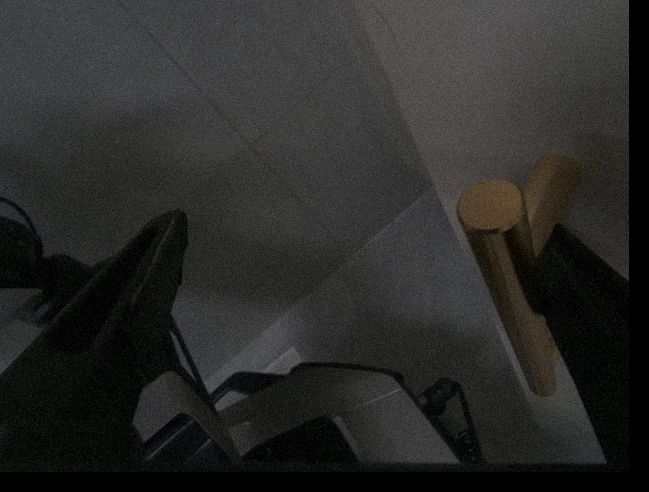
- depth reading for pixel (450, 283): 81 centimeters
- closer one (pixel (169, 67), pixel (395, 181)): pixel (169, 67)
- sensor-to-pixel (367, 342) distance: 86 centimeters
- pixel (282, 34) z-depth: 59 centimeters
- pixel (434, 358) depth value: 77 centimeters
